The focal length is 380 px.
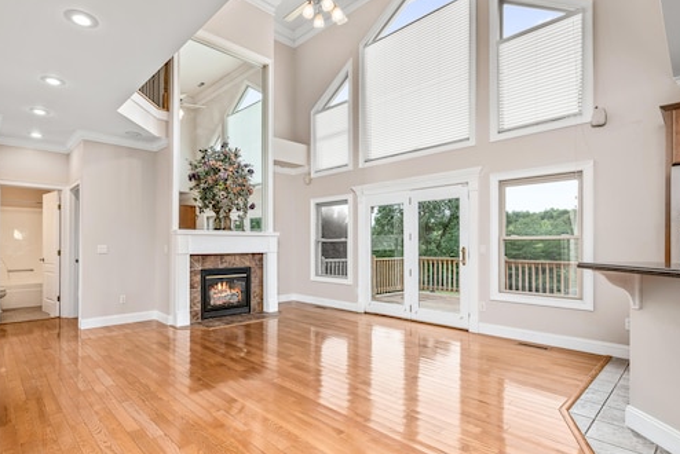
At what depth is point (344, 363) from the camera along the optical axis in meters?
3.80

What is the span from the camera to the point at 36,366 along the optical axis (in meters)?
3.50

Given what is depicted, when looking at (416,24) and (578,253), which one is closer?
(578,253)

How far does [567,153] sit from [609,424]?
3082mm

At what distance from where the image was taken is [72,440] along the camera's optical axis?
217 cm

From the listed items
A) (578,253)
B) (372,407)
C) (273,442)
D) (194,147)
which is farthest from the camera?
(194,147)

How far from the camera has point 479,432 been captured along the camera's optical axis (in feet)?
8.09

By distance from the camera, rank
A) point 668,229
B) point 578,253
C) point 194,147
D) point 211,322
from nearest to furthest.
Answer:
point 668,229, point 578,253, point 211,322, point 194,147

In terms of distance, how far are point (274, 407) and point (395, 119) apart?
5043 millimetres

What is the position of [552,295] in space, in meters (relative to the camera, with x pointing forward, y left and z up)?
(4.76, -2.56, -0.84)

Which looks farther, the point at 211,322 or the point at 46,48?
the point at 211,322

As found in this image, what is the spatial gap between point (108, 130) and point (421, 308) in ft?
17.5

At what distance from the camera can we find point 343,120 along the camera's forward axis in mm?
7270

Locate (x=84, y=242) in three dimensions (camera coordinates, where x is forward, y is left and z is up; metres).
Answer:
(5.19, 3.72, -0.23)

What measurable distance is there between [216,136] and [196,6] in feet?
14.9

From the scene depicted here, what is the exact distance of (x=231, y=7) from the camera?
608 centimetres

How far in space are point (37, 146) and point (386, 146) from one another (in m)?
5.60

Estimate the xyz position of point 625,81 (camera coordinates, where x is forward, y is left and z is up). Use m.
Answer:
(4.28, -2.99, 1.52)

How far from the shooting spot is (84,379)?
10.6ft

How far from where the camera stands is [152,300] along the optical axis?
5853 mm

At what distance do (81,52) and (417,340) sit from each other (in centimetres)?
465

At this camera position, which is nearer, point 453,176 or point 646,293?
point 646,293

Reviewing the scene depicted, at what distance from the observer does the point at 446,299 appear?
18.7 ft
